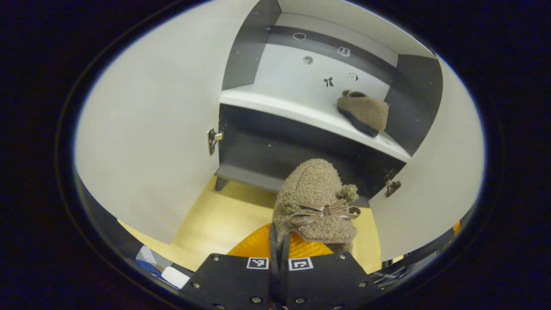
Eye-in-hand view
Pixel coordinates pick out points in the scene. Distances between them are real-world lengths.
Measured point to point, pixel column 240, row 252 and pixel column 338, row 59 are 528mm apart.
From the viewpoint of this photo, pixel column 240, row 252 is 68mm away.
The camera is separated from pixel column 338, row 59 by 295mm.
